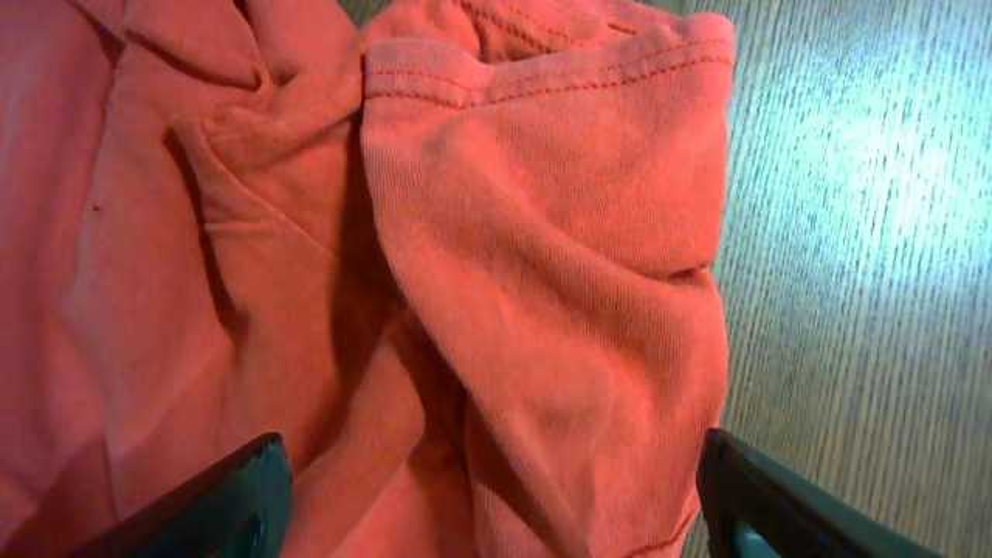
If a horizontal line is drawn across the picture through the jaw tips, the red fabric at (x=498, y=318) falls above it.
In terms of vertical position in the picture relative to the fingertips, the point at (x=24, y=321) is further up.
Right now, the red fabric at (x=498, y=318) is 0.030 m from the gripper tips.
